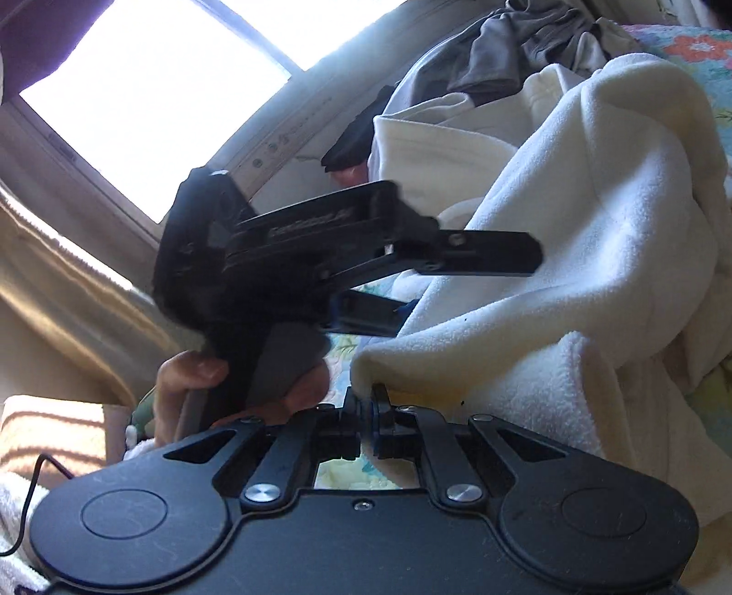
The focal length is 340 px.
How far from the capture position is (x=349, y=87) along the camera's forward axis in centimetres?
94.3

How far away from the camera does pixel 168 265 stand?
14.7 centimetres

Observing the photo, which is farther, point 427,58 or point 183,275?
point 427,58

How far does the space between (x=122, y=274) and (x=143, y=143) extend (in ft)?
1.491

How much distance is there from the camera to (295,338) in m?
0.179

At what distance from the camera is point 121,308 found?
31.33 inches

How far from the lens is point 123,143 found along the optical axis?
84.0 cm

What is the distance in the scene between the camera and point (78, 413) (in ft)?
1.898

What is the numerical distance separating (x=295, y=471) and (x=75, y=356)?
0.980 metres

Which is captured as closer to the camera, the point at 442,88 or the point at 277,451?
the point at 277,451

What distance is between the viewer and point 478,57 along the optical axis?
33.2 centimetres

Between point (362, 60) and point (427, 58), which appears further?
point (362, 60)

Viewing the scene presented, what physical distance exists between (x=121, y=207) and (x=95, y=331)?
423 millimetres

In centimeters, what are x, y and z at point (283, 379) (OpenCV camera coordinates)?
(-4.4, 3.3, 17.9)

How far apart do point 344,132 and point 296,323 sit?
96.2 centimetres

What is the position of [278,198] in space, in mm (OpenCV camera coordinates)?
(-278, -385, 1031)

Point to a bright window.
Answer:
(137, 92)

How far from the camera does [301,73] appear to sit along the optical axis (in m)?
0.897
